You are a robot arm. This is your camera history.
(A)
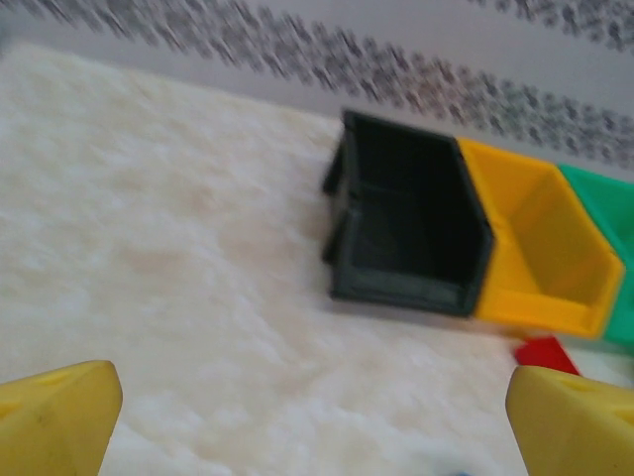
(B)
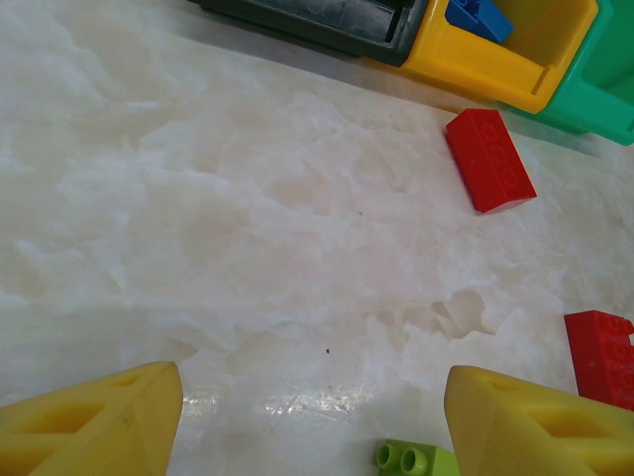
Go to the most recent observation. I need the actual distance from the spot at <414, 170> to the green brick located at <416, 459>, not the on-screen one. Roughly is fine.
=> roughly 0.16 m
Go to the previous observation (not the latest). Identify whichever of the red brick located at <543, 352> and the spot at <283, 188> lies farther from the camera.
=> the spot at <283, 188>
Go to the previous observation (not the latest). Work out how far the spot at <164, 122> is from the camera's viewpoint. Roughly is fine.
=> roughly 0.41 m
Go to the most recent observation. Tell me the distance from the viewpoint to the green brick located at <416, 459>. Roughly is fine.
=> roughly 0.14 m
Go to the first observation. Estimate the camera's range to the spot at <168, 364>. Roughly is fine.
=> roughly 0.25 m
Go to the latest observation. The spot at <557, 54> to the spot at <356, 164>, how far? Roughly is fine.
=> roughly 0.16 m
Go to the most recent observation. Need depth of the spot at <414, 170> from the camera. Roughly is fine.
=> roughly 0.24 m
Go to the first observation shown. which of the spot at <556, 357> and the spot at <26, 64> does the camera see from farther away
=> the spot at <26, 64>
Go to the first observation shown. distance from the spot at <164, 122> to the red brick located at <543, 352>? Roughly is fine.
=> roughly 0.42 m
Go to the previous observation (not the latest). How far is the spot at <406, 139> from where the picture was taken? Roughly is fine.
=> roughly 0.38 m
